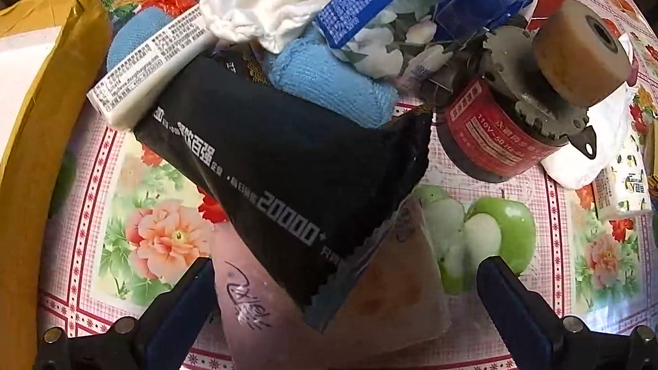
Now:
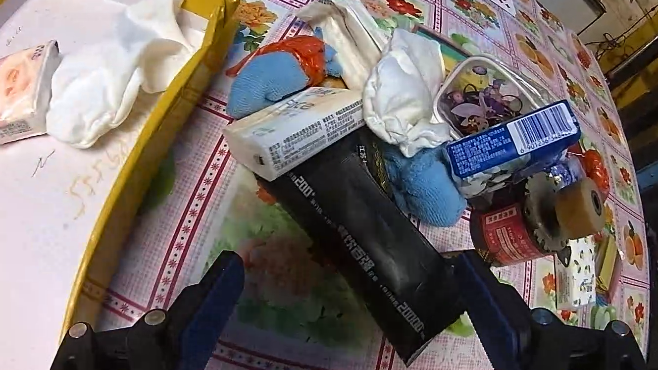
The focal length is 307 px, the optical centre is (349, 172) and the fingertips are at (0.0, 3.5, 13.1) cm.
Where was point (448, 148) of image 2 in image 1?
[317, 18]
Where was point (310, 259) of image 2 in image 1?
[202, 219]
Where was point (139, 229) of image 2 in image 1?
[55, 227]
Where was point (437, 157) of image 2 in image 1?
[318, 40]
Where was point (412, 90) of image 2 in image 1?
out of view
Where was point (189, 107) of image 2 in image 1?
[79, 99]
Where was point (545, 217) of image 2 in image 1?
[530, 84]
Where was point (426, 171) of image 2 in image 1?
[296, 59]
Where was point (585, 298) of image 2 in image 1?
[636, 200]
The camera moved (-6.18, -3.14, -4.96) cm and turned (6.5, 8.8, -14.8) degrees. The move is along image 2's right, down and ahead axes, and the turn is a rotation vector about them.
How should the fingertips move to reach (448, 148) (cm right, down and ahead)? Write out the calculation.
Same point in image 1: (317, 18)
Lens distortion: large, but it mostly cancels out here
Without the rotation = (317, 18) rotated by (-6.5, -8.8, 14.8) degrees = (307, 48)
Parallax in x = 307 - 448 = -141 px
Pixels from centre = 307 - 349 = -42 px
Depth = (focal length * move right - pixels from centre * move ahead) / parallax = (307 * (-6.18) - (-42) * (-4.96)) / (-141) = (-1897.26 - 208.32) / (-141) = -2105.58 / (-141) = 14.9 cm
Right of the camera ~ 5.0 cm
Down from the camera ~ -1.2 cm
From the fingertips = (right, down, depth) - fingertips = (5.0, -1.2, 14.9) - (0.0, 3.5, 13.1) = (5.0, -4.7, 1.8) cm
Between the fingers? no
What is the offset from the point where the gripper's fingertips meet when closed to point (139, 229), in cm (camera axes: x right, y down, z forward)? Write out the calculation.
Same point in image 1: (55, 227)
Lens distortion: too large to triangulate
Depth by eye ~ 12.1 cm
Right of the camera ~ -10.2 cm
Down from the camera ~ 2.8 cm
From the fingertips = (right, down, depth) - fingertips = (-10.2, 2.8, 12.1) - (0.0, 3.5, 13.1) = (-10.2, -0.7, -1.0) cm
Between the fingers? no
